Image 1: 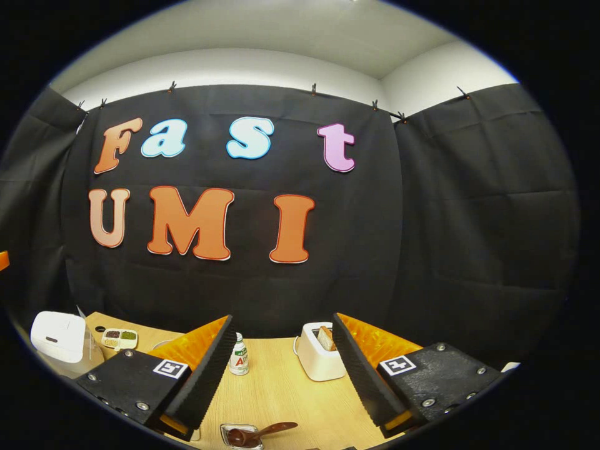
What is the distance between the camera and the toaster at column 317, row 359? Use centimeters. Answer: Approx. 42.6 centimetres
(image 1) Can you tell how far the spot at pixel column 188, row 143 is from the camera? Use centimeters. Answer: Approx. 70.7 centimetres
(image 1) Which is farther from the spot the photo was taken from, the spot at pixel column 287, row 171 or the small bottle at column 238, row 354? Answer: The spot at pixel column 287, row 171
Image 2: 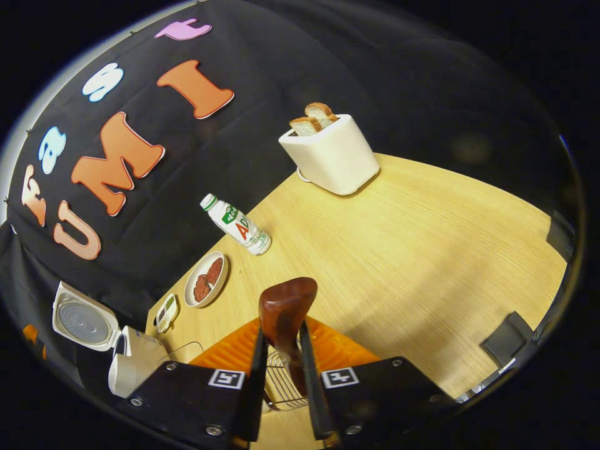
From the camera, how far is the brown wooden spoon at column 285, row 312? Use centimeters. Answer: Approx. 9.7 centimetres
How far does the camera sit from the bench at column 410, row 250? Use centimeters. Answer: Approx. 25.2 centimetres
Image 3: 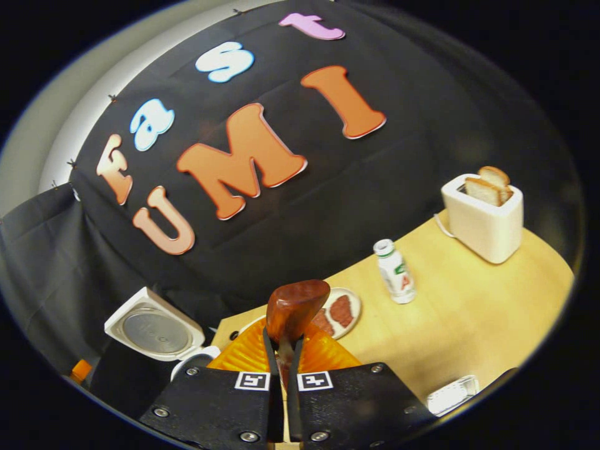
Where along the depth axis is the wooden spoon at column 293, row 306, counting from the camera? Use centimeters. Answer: Approx. 9.1 centimetres
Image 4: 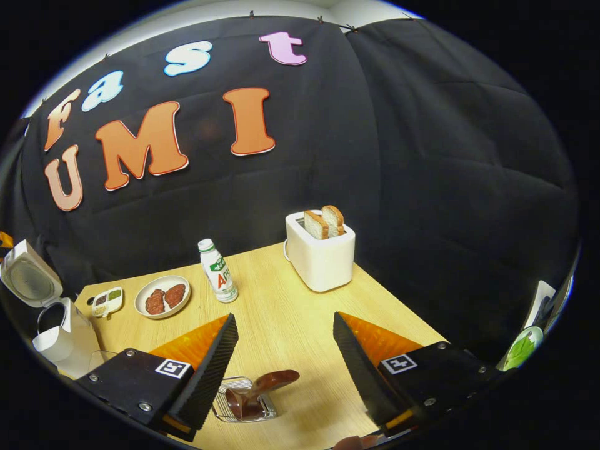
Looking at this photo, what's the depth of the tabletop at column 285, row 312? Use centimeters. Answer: Approx. 42.8 centimetres
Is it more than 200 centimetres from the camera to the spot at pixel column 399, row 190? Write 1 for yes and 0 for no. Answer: 0
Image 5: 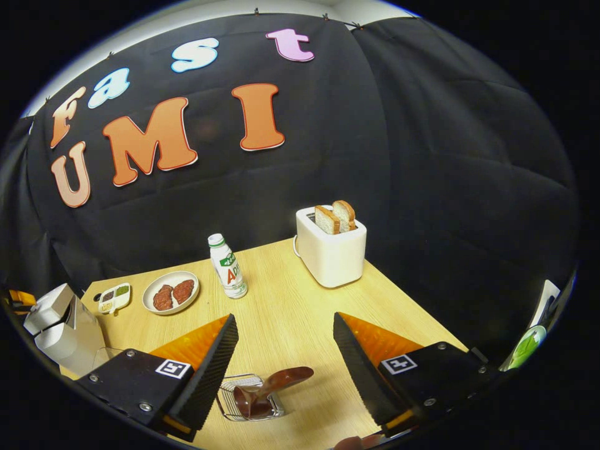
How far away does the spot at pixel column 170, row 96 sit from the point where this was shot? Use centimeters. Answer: Approx. 45.9 centimetres
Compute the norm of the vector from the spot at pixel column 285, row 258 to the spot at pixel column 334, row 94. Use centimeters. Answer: Approx. 73.8 centimetres
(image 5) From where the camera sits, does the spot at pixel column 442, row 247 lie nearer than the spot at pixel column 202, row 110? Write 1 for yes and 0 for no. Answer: 0
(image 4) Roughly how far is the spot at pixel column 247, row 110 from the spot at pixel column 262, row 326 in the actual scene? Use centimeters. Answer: Approx. 75.3 centimetres
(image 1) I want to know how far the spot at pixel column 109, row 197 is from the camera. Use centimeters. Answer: Approx. 61.0 centimetres
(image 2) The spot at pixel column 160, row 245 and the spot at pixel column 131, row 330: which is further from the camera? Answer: The spot at pixel column 160, row 245
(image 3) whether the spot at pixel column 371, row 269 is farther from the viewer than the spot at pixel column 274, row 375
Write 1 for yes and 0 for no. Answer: 1
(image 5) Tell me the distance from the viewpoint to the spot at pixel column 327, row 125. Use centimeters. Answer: Approx. 68.8 centimetres
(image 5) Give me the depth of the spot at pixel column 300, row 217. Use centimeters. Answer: Approx. 53.2 centimetres
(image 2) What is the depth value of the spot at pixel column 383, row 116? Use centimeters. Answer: Approx. 67.9 centimetres
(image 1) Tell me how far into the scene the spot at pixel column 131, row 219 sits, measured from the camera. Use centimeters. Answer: Approx. 64.6 centimetres
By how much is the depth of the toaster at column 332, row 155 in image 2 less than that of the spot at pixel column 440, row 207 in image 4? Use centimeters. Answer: 29.5 centimetres
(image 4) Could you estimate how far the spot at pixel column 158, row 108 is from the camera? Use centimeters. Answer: Approx. 45.9 centimetres
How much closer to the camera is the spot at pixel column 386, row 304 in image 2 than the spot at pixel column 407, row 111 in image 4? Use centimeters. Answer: 38.3 centimetres
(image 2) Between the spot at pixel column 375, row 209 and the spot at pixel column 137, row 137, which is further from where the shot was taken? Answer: The spot at pixel column 137, row 137
